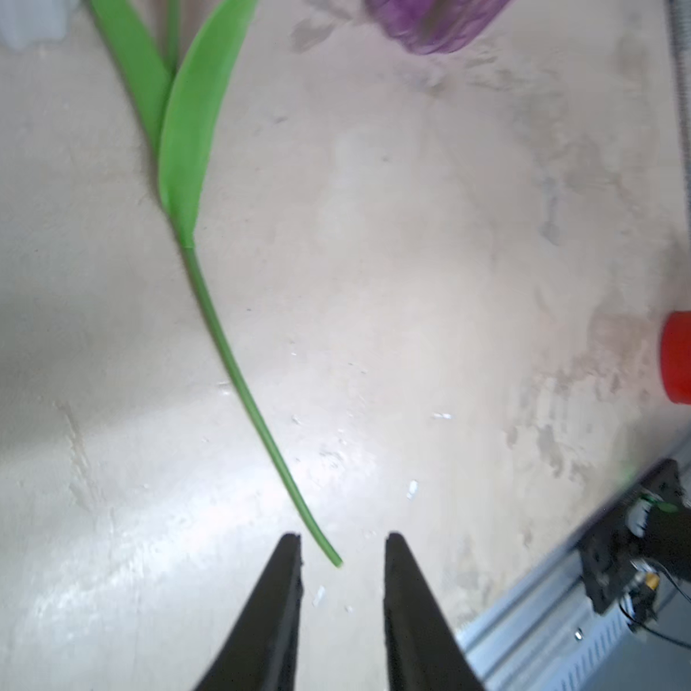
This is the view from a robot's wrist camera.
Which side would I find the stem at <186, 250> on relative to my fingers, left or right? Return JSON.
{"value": "left"}
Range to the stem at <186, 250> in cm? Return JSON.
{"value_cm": 17.7}
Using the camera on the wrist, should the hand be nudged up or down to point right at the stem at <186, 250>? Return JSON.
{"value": "up"}
